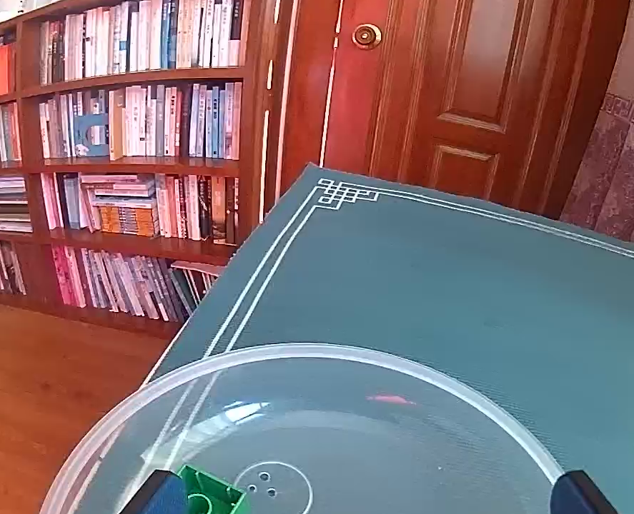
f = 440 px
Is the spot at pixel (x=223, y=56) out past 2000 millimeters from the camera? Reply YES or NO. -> NO
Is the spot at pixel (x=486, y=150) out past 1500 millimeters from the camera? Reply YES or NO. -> NO
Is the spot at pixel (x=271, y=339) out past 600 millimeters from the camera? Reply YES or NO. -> NO
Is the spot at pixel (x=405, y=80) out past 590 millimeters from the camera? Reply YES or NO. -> YES
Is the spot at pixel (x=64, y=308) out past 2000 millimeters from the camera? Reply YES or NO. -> NO
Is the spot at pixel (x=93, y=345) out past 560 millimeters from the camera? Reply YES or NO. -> YES
